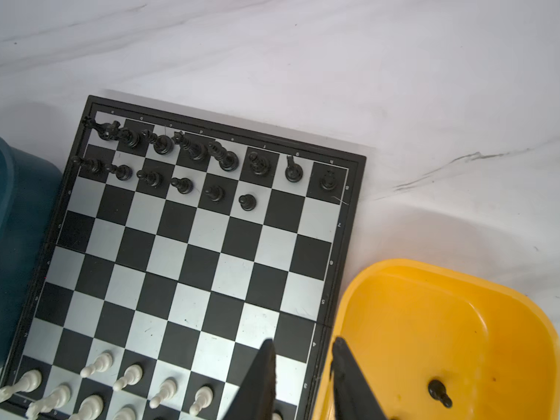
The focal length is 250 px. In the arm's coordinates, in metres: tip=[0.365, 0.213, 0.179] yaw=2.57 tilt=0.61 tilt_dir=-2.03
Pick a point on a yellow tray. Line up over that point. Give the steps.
Yellow tray: pixel (523, 300)
Going straight down, the gripper lands at: (311, 287)
Offset right in the image ≈ 0.159 m
Offset up in the image ≈ -0.001 m
Image right, in the arm's axes = (cos(yaw), sin(yaw)) = (cos(2.57), sin(2.57)) = (-0.841, 0.541)
Image up, in the arm's axes = (-sin(yaw), cos(yaw)) = (-0.541, -0.841)
Move = offset right × image right + offset up × image up = 0.159 × (-0.841, 0.541) + (-0.001) × (-0.541, -0.841) = (-0.133, 0.087) m
Goal = tip + move = (0.365, 0.213) + (-0.133, 0.087) = (0.232, 0.300) m
Length of the move = √((-0.133)² + 0.087²) = 0.159 m
Lined up before moving (within 0.02 m)? 0.159 ≥ 0.02, so no
